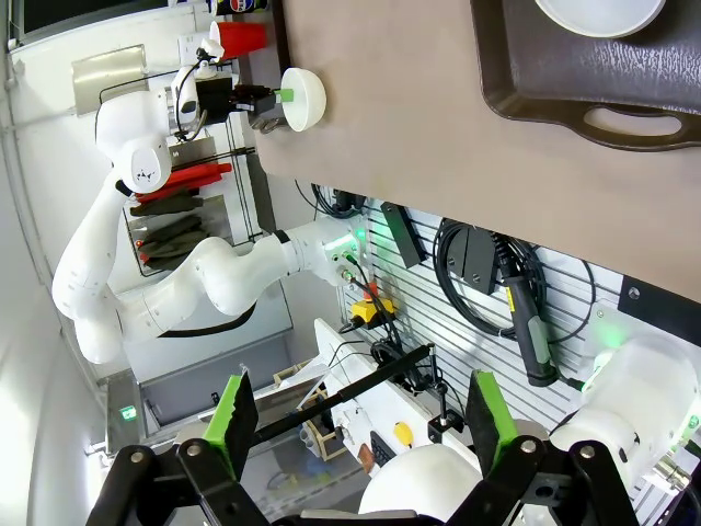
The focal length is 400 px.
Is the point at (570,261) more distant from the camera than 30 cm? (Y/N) Y
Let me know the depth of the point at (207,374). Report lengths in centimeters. About 412.8 cm.
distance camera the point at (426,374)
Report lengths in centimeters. Its depth is about 89.8 cm.
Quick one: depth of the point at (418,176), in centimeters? Approximately 50.2 cm.
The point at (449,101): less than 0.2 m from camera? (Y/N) N
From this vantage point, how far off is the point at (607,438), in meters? Looks like 0.294 m.
